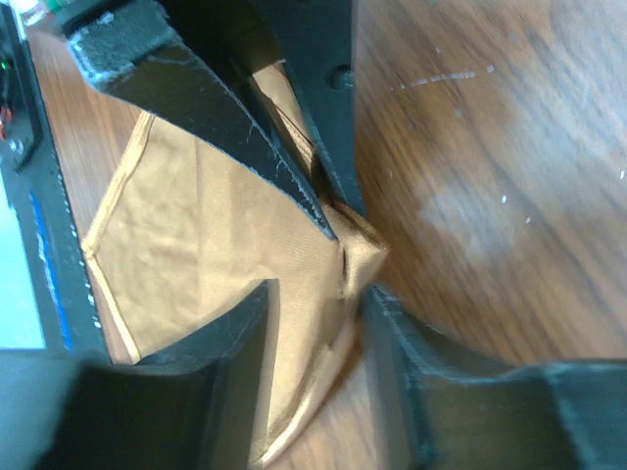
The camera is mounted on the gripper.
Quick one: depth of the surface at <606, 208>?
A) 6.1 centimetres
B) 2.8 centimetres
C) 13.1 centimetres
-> C)
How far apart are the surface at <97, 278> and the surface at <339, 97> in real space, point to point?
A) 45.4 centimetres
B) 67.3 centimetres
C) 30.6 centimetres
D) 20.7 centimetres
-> C)
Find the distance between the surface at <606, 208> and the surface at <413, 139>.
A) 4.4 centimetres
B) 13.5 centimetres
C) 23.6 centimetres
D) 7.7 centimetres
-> D)
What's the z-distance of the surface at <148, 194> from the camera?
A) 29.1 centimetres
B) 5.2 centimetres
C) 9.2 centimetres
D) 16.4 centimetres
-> A)
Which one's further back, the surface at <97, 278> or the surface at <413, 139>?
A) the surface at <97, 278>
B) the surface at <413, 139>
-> A)
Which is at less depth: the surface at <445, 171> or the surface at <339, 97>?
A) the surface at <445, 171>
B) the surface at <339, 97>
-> B)
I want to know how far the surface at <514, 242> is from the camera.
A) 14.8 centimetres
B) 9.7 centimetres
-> A)
